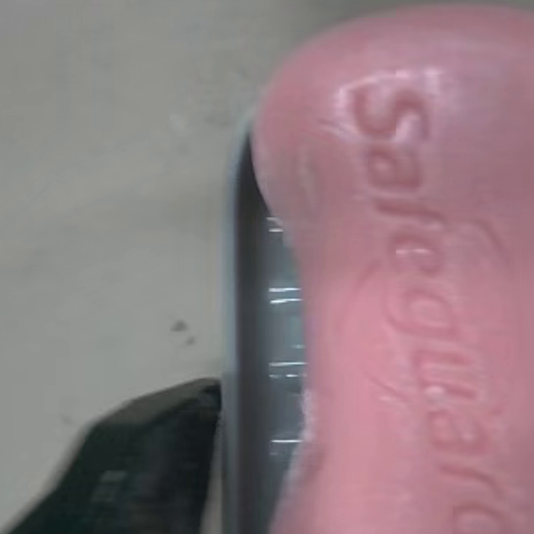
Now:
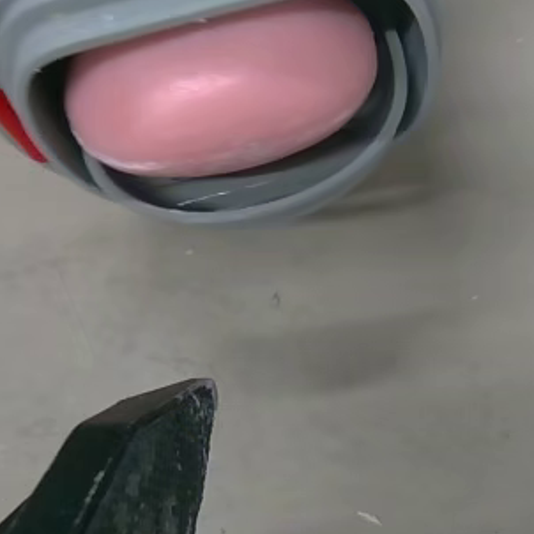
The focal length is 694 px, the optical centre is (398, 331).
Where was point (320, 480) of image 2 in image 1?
out of view
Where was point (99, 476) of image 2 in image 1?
on the gripper
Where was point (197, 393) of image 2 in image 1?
on the gripper
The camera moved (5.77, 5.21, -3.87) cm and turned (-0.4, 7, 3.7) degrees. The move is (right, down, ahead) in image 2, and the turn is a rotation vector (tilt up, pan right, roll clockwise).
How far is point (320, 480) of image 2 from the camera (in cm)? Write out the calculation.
Same point in image 1: out of view, so can't triangulate
Depth ≈ 12.5 cm
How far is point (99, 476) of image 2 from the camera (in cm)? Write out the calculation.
Same point in image 1: it moves with the camera, so can't triangulate
Depth ≈ 6.7 cm
